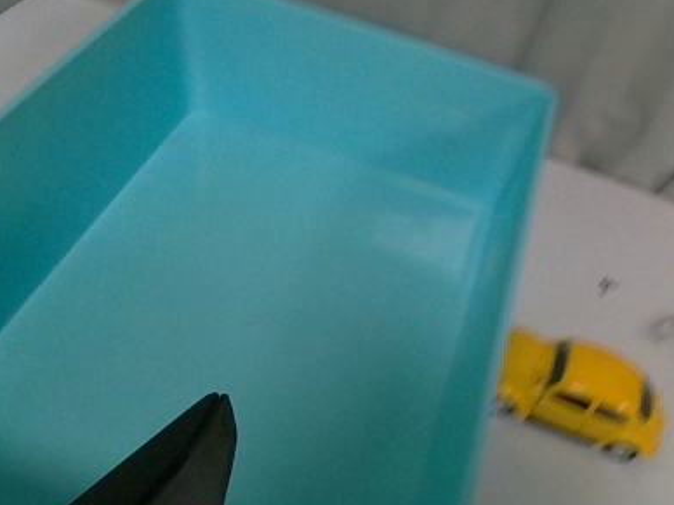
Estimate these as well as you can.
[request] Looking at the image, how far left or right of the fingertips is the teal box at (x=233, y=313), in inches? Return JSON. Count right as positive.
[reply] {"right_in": -5}
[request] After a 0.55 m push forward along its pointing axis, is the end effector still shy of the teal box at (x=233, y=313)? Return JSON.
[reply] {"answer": false}
